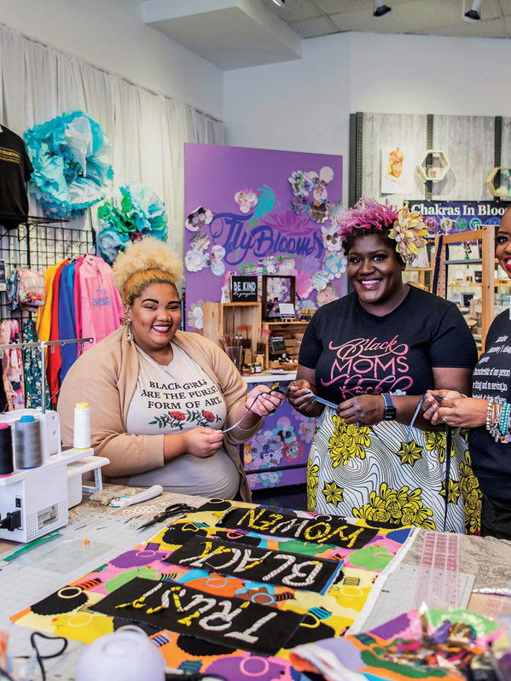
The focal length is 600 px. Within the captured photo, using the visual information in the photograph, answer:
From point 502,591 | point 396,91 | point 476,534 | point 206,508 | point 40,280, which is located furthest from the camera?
point 396,91

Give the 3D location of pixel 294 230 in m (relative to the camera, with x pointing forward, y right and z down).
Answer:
(4.95, 0.33, -0.91)

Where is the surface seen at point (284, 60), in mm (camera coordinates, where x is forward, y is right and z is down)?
(5758, 280, -2706)

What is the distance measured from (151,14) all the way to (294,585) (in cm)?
486

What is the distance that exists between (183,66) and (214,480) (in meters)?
4.42

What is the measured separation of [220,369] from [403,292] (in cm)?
84

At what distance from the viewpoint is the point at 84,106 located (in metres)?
4.27

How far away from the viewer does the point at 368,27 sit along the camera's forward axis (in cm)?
538

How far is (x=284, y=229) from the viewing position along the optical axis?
4.90m

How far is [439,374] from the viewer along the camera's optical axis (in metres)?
2.23

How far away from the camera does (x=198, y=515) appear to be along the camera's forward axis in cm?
177

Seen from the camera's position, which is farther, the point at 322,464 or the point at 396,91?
the point at 396,91

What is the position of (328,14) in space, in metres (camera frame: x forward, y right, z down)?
(5.14, 0.62, -2.81)

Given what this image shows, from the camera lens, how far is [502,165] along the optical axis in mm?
5660

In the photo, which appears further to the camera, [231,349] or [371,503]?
[231,349]

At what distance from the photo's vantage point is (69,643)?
114cm

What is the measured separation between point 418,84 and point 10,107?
12.1 feet

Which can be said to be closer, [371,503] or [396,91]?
[371,503]

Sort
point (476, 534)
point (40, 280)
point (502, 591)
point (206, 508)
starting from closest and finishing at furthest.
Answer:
point (502, 591) < point (206, 508) < point (476, 534) < point (40, 280)

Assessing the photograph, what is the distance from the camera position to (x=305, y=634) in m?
1.16

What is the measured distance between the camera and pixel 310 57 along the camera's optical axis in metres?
5.68

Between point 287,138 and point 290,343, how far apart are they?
224 cm

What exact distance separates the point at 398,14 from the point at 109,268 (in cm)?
335
